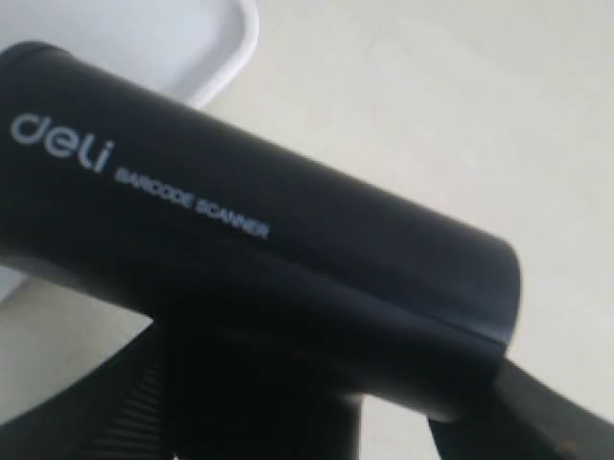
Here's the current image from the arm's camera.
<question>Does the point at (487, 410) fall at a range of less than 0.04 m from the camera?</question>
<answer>No</answer>
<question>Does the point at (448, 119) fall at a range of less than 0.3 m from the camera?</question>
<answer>Yes</answer>
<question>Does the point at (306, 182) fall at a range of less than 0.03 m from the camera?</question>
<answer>No</answer>
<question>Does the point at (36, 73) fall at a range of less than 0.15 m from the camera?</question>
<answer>Yes</answer>
